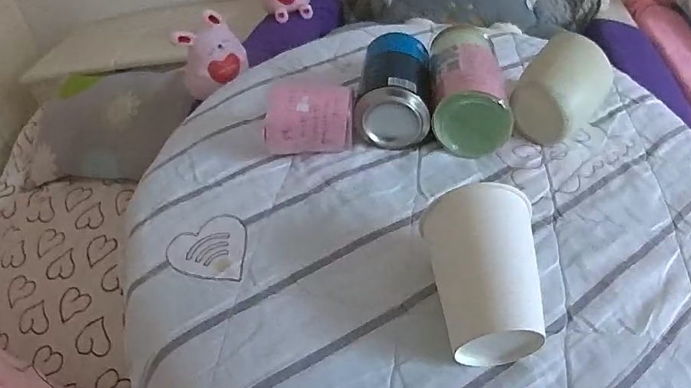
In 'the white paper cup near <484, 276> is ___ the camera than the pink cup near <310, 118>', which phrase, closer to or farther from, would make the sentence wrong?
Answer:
farther from
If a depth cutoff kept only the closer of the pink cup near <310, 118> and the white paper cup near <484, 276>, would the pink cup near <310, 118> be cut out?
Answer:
yes
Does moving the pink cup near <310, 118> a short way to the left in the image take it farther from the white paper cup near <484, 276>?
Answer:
yes
